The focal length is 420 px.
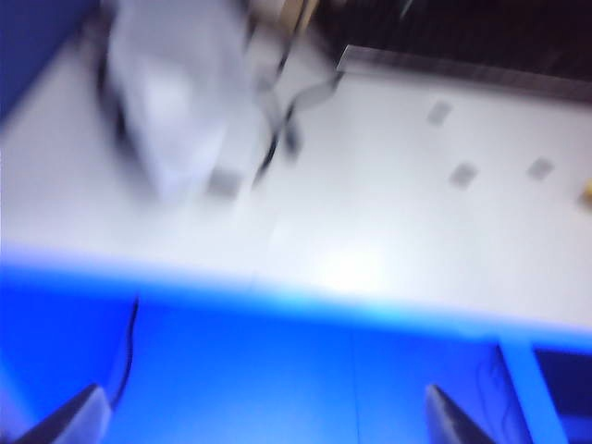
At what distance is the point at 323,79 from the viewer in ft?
1.373

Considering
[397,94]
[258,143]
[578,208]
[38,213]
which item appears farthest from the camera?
[397,94]

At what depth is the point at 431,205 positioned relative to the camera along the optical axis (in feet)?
1.091

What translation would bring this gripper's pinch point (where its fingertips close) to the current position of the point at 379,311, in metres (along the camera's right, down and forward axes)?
(0.056, 0.016, 0.162)

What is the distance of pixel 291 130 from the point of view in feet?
1.143

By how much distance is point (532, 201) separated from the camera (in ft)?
1.226

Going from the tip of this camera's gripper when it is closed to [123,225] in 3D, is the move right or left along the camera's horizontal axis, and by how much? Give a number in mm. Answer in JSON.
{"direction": "left", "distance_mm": 95}

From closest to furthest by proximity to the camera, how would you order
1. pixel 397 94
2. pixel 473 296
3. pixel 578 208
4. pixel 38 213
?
pixel 38 213
pixel 473 296
pixel 578 208
pixel 397 94

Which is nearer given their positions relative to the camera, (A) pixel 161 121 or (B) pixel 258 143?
(A) pixel 161 121

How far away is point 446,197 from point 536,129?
20.7 cm

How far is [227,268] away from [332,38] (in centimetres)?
33.0

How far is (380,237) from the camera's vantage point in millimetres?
294

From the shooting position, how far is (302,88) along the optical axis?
0.397m

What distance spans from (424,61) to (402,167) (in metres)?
0.180

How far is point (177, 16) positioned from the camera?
0.345m

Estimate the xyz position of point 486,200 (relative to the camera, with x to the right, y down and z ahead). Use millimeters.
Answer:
(154, -19, 357)

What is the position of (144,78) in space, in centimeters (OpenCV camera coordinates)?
(-10.6, -9.7, 28.2)

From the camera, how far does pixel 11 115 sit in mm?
277

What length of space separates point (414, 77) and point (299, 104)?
171mm

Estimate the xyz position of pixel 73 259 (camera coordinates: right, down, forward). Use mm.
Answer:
(-121, 19, 222)

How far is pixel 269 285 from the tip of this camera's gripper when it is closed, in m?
0.149

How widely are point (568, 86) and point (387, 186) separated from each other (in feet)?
1.192

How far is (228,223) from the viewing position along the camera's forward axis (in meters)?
0.266

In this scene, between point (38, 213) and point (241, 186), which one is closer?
point (38, 213)

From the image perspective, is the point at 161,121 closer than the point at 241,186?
Yes

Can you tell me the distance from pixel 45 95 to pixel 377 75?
0.313 meters

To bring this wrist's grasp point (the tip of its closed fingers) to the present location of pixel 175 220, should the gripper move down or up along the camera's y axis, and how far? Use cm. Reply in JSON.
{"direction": "up", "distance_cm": 3.9}
